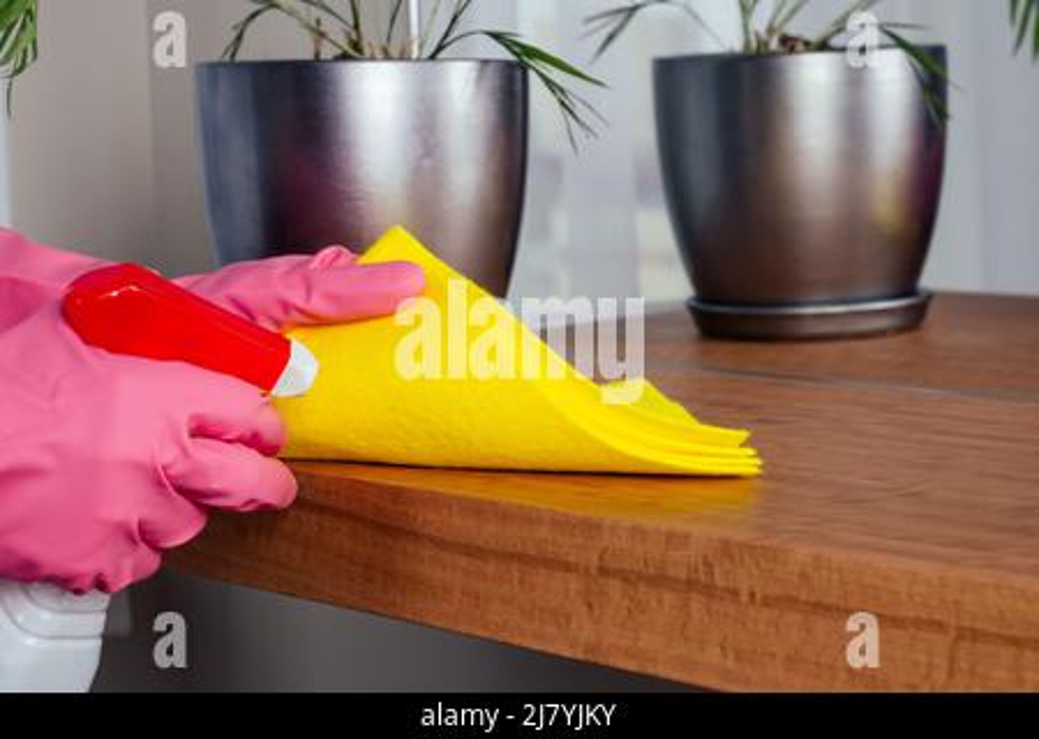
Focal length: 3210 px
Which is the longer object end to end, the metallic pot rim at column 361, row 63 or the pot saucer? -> the metallic pot rim
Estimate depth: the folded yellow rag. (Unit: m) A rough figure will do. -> approximately 1.3m
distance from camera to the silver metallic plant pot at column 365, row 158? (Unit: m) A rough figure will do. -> approximately 1.5m
